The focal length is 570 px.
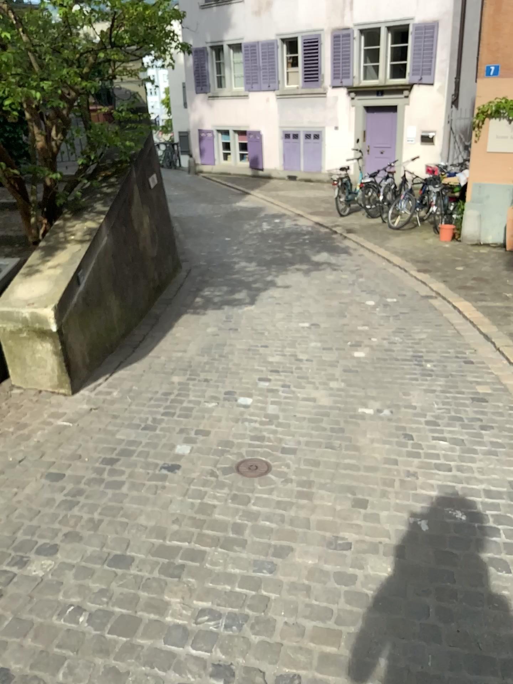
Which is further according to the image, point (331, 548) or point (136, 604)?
point (331, 548)

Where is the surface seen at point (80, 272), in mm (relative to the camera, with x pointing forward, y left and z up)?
(3920, 1202, 425)

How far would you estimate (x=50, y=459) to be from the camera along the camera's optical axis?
2.96 metres

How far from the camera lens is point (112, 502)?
2.60 m

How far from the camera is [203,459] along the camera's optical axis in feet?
9.77

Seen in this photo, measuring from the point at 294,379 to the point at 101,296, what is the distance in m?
1.65

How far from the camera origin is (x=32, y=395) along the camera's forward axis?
3.73 meters

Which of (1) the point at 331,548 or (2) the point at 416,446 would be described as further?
(2) the point at 416,446

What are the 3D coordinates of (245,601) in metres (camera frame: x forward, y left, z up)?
(2.03, 0.03, -0.95)

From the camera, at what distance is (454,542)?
7.64 ft

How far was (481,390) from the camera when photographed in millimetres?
3914

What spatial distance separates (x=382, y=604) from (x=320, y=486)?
0.77m

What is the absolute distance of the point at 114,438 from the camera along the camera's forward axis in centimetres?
318

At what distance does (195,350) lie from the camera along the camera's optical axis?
15.2 ft

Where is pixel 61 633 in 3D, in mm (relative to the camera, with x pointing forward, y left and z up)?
(1896, 643, -991)

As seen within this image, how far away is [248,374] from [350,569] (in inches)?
83.4

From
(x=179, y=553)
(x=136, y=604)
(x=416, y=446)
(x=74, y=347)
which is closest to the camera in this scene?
(x=136, y=604)

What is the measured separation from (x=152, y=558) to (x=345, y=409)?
1.71m

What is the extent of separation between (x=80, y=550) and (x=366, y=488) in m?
1.31

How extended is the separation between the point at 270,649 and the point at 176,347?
3.10 metres

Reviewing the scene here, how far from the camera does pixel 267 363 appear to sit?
4.39 m

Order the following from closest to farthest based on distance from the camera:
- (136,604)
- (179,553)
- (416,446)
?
(136,604), (179,553), (416,446)
